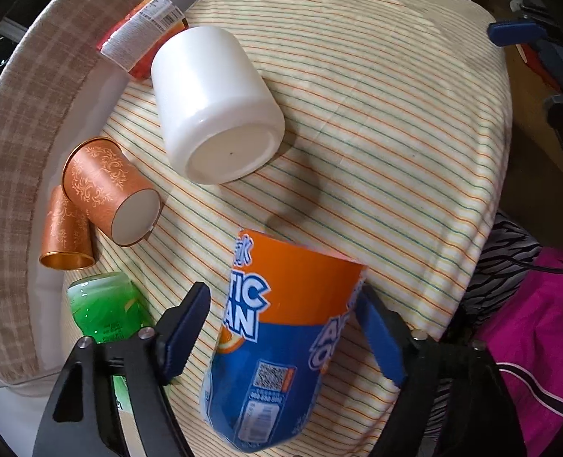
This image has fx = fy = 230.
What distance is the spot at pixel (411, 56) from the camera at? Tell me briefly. The depth is 12.8 centimetres.
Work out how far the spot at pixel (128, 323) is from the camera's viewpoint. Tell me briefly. It's roughly 14.1 centimetres from the lens.
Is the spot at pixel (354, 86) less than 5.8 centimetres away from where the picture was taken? no
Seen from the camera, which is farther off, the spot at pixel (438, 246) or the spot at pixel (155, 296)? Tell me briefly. Probably the spot at pixel (155, 296).
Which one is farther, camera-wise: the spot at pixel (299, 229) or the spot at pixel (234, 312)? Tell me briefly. The more distant is the spot at pixel (299, 229).
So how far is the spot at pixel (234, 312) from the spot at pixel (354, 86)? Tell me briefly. roughly 16.5 centimetres
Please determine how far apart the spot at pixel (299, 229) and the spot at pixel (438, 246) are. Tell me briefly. About 9.0 centimetres apart.
